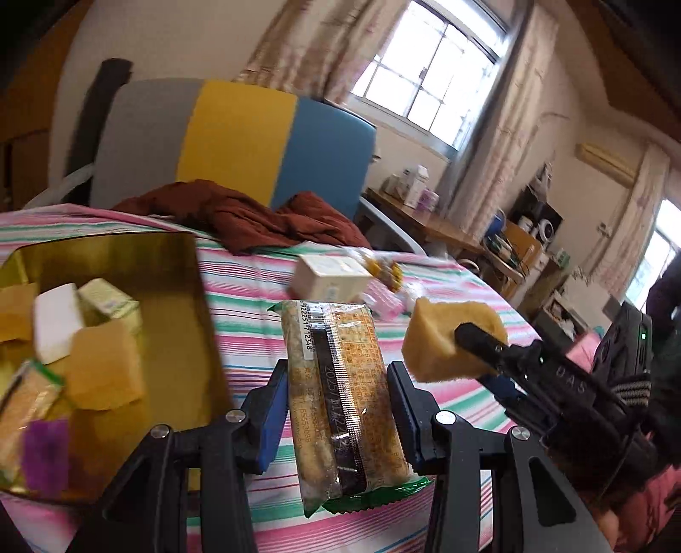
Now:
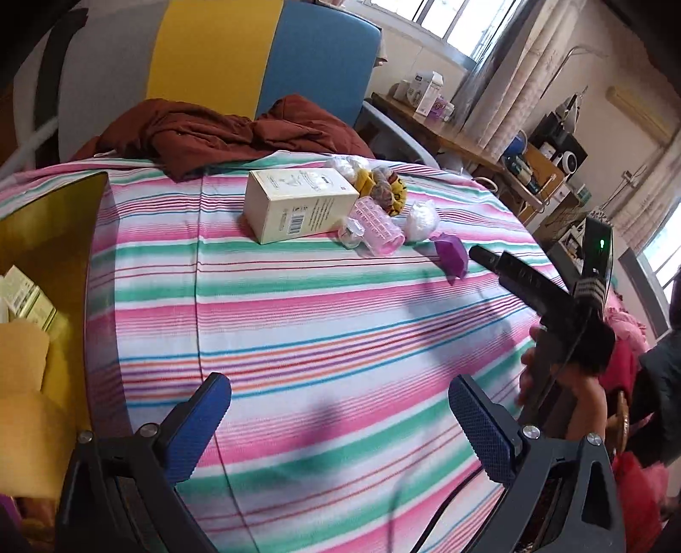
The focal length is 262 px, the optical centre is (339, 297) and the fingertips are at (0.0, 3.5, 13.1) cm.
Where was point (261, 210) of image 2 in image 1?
[307, 283]
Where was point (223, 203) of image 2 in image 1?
[273, 277]
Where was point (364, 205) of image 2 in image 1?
[374, 284]
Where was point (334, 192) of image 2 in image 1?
[355, 274]
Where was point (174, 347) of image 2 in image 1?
[254, 362]
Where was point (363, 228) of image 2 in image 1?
[374, 300]
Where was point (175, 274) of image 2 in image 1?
[247, 318]
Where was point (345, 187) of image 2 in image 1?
[361, 271]
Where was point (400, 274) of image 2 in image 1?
[402, 332]
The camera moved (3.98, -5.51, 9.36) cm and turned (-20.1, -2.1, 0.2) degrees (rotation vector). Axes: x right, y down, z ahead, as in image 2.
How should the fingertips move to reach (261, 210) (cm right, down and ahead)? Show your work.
Match in image 1: (307, 283)
Lens distortion: too large to triangulate
Depth by eye ≈ 21.0 cm
Right of the camera ≈ -6.7 cm
Down from the camera ≈ -7.5 cm
Offset = (right, down, depth) − fingertips = (-6.7, -7.5, 21.0) − (0.0, 3.5, 13.1) = (-6.7, -11.0, 7.9) cm
Is that point where the fingertips would close? no
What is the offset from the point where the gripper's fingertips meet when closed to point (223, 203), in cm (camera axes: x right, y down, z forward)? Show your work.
Match in image 1: (273, 277)
Lens distortion: too large to triangulate
Depth by eye ≈ 24.1 cm
Right of the camera ≈ -12.0 cm
Down from the camera ≈ -9.7 cm
Offset = (right, down, depth) − fingertips = (-12.0, -9.7, 24.1) − (0.0, 3.5, 13.1) = (-12.0, -13.2, 11.0) cm
Is that point where the fingertips would close? no
